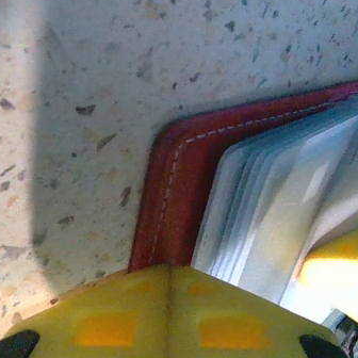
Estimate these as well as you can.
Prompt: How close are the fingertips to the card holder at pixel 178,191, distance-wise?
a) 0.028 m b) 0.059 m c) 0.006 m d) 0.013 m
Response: a)

